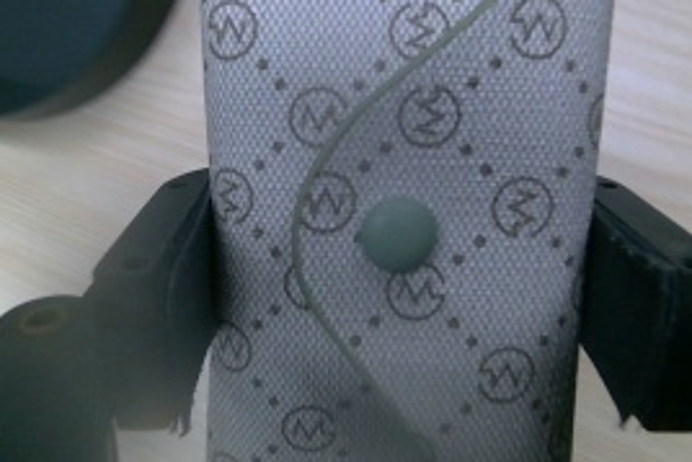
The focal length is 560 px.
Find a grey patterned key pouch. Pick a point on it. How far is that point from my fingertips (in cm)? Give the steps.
Where the fingertips would meet: pixel (379, 205), depth: about 11.2 cm
Grey patterned key pouch: pixel (406, 55), depth: about 7.3 cm
Ahead = object depth - fingertip depth = 7.3 - 11.2 = -3.9 cm
Right of the fingertips: about 0.0 cm
Down from the fingertips: about -2.2 cm
Straight-line distance = sqrt(ahead^2 + right^2 + down^2) = sqrt((-3.9)^2 + 0.0^2 + (-2.2)^2) = 4.5 cm
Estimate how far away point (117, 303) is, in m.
0.065
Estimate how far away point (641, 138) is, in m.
0.195
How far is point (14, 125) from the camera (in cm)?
22.3
